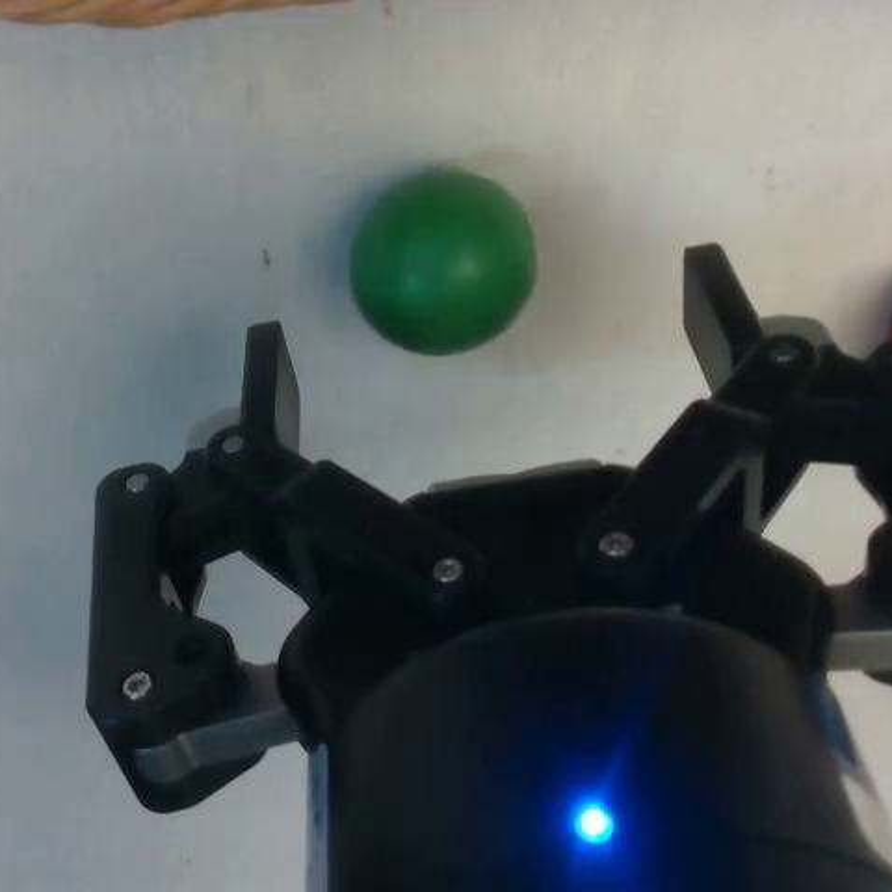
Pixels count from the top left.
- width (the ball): 43 mm.
